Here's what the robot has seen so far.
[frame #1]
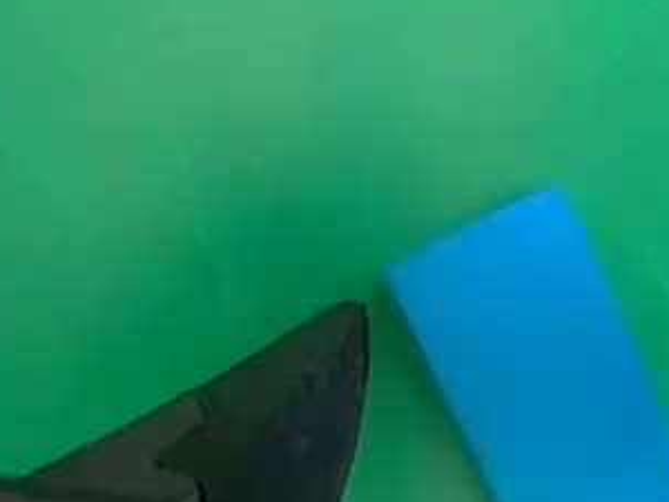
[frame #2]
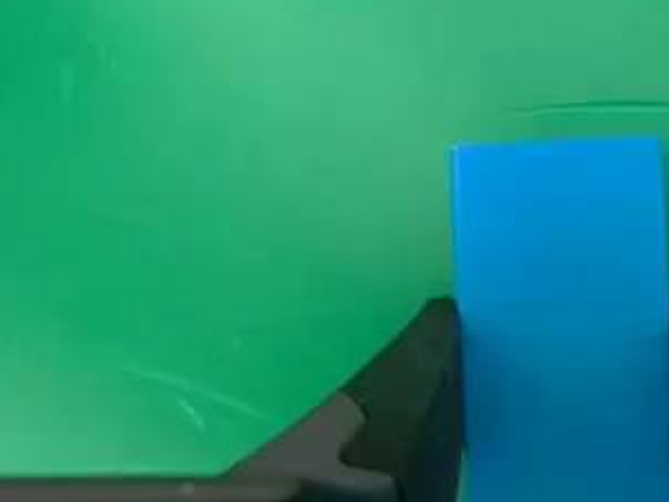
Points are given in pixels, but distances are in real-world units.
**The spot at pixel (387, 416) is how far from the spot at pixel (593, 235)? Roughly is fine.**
About 4 cm.

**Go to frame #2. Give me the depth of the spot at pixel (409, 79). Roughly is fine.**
About 11 cm.

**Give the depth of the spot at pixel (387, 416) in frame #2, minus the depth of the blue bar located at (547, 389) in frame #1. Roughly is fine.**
-3 cm.

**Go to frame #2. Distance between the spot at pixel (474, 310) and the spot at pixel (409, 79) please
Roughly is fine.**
About 4 cm.

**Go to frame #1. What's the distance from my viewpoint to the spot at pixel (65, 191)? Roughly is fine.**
About 11 cm.

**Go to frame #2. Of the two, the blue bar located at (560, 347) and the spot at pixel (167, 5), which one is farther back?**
The spot at pixel (167, 5).

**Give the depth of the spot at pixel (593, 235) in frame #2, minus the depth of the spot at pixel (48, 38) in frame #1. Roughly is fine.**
-2 cm.

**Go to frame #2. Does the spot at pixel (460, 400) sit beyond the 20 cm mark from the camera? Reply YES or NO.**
NO.

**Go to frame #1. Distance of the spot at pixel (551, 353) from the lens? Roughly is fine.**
About 10 cm.

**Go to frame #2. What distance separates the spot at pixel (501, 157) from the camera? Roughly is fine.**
About 9 cm.

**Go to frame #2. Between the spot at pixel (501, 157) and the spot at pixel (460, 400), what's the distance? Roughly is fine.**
About 3 cm.

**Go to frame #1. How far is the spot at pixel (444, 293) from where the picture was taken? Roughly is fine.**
About 10 cm.

